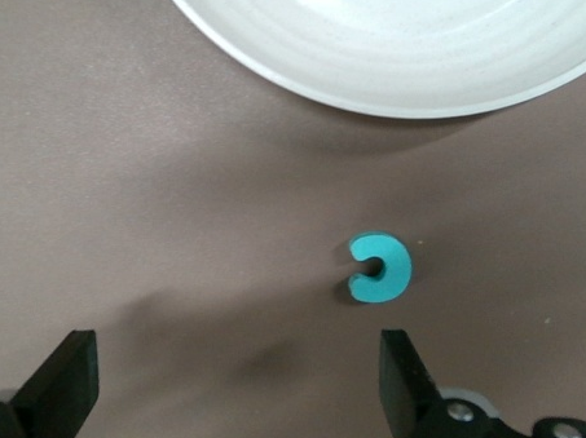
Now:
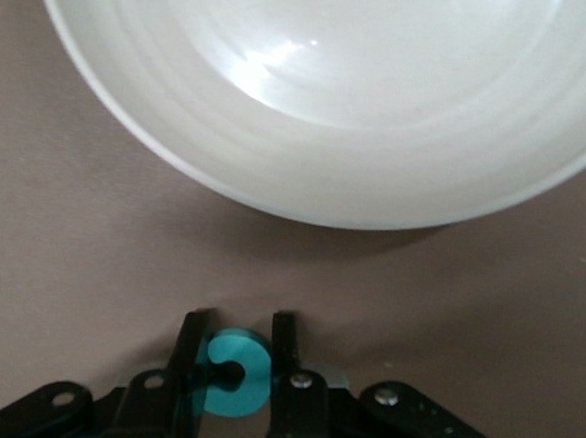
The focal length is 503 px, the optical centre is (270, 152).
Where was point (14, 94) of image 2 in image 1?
[81, 7]
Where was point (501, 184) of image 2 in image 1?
[526, 80]
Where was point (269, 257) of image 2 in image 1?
[317, 152]
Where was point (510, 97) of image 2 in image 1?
[533, 6]
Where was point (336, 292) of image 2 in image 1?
[376, 181]
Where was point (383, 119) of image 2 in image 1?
[420, 26]
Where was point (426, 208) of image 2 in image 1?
[461, 101]
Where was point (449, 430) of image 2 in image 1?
on the gripper
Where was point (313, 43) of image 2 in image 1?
out of view
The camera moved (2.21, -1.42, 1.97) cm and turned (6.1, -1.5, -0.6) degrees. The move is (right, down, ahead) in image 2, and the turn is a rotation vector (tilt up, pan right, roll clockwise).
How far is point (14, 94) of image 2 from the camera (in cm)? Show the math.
In image 1: (81, 7)
Lens distortion: small
With the camera's turn undone = (81, 7) rotated by (-6.1, 1.5, 0.6) degrees = (101, 63)
Shift in x = 101 − 14 = 87 px
Pixels from centre = 101 − 270 = -169 px
Depth = (focal length × move right − pixels from centre × move ahead) / shift = (503 × 2.21 − (-169) × 1.97) / 87 = (1111.63 − (-332.93)) / 87 = 1444.56 / 87 = 16.6 cm
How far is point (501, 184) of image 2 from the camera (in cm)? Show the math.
In image 1: (526, 80)
Lens distortion: small
With the camera's turn undone = (526, 80) rotated by (-6.1, 1.5, 0.6) degrees = (541, 136)
Shift in y = 136 − 184 = -48 px
Pixels from centre = 136 − 152 = -16 px
Depth = (focal length × move down − pixels from centre × move ahead) / shift = (503 × (-1.42) − (-16) × 1.97) / (-48) = (-714.26 − (-31.52)) / (-48) = -682.74 / (-48) = 14.2 cm
